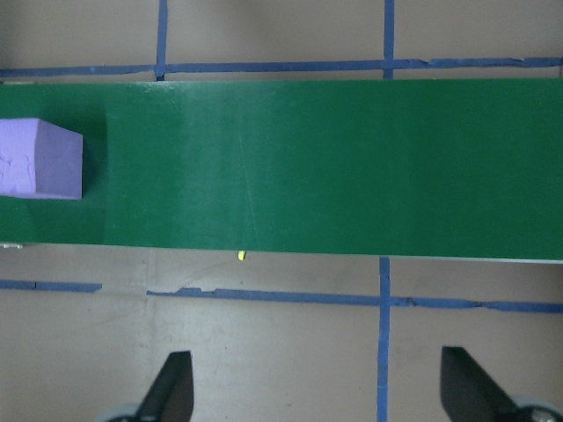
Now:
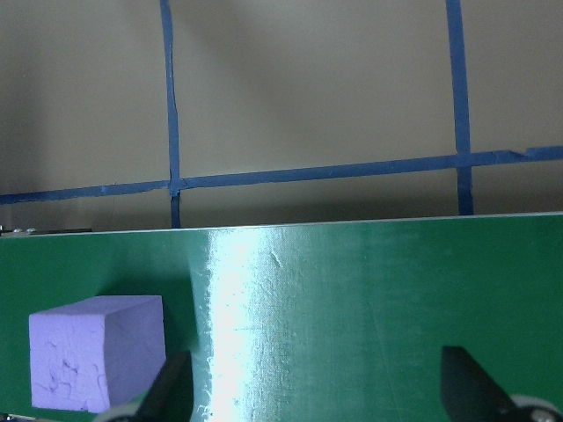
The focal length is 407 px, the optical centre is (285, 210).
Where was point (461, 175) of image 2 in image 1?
[385, 74]
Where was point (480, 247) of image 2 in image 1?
[395, 99]
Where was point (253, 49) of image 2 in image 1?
out of view
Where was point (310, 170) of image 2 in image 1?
[275, 64]
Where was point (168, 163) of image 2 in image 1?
[156, 51]
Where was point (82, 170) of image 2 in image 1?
[73, 51]
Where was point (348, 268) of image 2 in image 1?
[305, 112]
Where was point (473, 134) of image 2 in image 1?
[396, 46]
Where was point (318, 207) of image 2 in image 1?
hidden
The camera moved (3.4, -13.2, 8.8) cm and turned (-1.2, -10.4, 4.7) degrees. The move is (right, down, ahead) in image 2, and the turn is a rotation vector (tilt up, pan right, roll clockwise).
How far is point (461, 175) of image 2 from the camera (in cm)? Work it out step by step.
Same point in image 1: (385, 74)
Lens distortion: small
Corrected for the turn = (385, 74) rotated by (1.2, 10.4, -4.7) degrees = (456, 44)
Shift in y = 44 - 175 = -131 px
Pixels from centre = 44 - 210 = -166 px
Depth = (focal length * move down - pixels from centre * move ahead) / shift = (407 * (-13.2) - (-166) * 8.8) / (-131) = (-5372.4 - (-1460.8)) / (-131) = -3911.6 / (-131) = 29.9 cm
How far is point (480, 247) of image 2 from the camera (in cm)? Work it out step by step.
Same point in image 1: (395, 99)
Lens distortion: small
Corrected for the turn = (395, 99) rotated by (1.2, 10.4, -4.7) degrees = (469, 69)
Shift in y = 69 - 247 = -178 px
Pixels from centre = 69 - 210 = -141 px
Depth = (focal length * move down - pixels from centre * move ahead) / shift = (407 * (-13.2) - (-141) * 8.8) / (-178) = (-5372.4 - (-1240.8)) / (-178) = -4131.6 / (-178) = 23.2 cm
